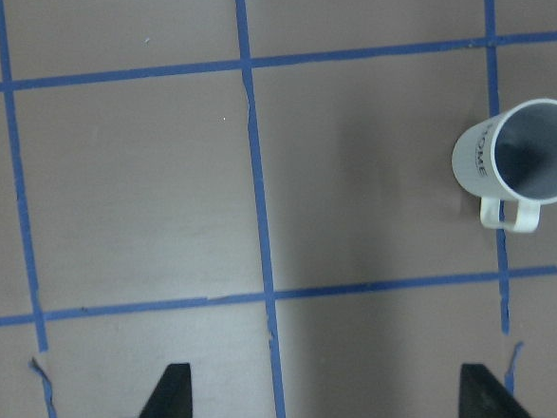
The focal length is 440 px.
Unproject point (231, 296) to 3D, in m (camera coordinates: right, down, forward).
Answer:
(-0.049, 0.090, 0.450)

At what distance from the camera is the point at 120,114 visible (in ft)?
1.458

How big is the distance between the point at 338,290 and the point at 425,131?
182 millimetres

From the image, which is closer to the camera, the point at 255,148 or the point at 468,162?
the point at 468,162

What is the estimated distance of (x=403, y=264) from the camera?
17.50 inches

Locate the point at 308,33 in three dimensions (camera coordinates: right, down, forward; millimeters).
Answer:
(30, -173, 436)

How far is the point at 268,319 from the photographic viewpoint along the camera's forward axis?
450 millimetres

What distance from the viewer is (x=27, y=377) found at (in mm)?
459

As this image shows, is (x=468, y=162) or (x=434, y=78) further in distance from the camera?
(x=434, y=78)

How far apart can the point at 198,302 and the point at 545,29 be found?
0.441 m

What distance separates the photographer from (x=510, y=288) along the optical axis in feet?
1.455

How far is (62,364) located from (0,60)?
0.314 m

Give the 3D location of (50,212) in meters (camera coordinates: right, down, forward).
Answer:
(-0.230, 0.003, 0.451)

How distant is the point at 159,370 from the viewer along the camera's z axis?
45.6 cm

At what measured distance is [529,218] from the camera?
1.172 feet

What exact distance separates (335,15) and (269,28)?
0.215ft

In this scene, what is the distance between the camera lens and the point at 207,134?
443 mm

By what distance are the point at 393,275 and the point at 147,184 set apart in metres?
0.265

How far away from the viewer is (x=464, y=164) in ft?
1.314

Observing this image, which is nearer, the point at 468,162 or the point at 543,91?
the point at 468,162

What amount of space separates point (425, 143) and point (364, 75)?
9.1cm
